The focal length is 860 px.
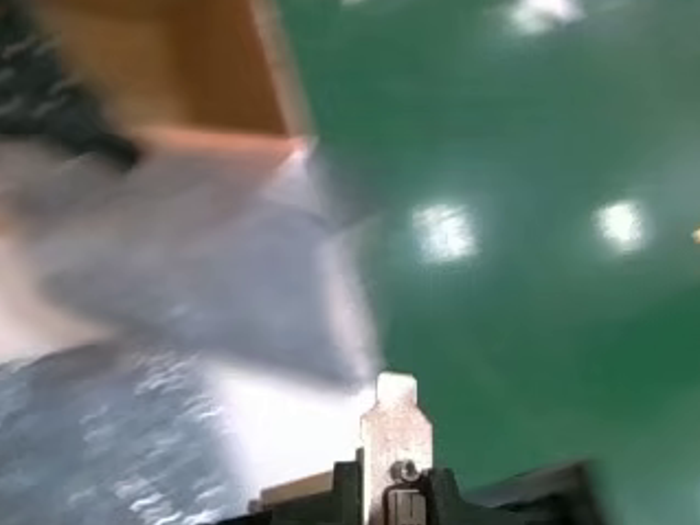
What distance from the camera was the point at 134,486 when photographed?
594 millimetres

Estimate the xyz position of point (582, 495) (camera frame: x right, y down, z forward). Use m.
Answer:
(0.168, 0.167, 0.639)

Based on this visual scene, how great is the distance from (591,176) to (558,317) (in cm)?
57.3

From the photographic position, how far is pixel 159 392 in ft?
2.096

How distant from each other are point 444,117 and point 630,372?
2.634 feet

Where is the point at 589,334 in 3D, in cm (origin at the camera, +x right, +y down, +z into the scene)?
(59.9, 17.8, 218.4)

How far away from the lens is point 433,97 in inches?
88.19

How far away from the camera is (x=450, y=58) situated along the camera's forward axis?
2.367 m

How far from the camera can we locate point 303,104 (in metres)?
1.946

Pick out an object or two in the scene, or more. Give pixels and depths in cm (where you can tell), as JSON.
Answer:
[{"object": "held packaging", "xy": [192, 269]}, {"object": "box", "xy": [170, 16], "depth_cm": 79.4}, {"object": "flat bag", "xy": [60, 466], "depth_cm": 57.4}]

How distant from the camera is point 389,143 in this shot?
6.748ft

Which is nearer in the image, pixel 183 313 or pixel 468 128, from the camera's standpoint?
pixel 183 313

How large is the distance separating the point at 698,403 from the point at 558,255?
1.824ft

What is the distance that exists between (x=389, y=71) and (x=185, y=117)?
1.484 metres

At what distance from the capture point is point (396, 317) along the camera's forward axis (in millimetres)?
1825

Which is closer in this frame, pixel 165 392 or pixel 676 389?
pixel 165 392

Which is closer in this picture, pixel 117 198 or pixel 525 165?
pixel 117 198

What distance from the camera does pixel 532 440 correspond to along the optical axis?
189.9 centimetres
